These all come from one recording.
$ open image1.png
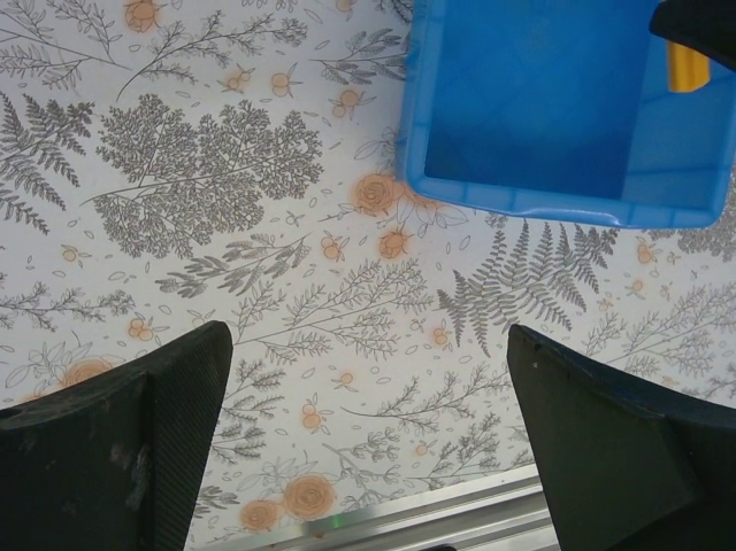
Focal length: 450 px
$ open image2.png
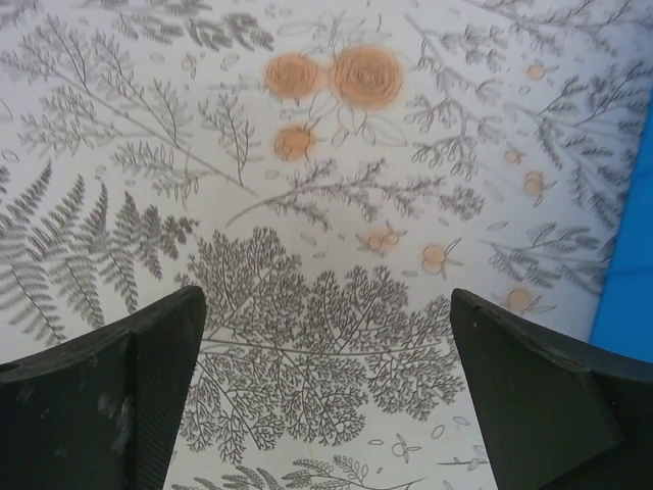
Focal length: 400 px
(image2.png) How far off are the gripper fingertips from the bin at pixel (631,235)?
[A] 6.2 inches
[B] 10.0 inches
A

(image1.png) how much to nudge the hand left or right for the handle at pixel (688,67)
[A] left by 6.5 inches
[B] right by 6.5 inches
B

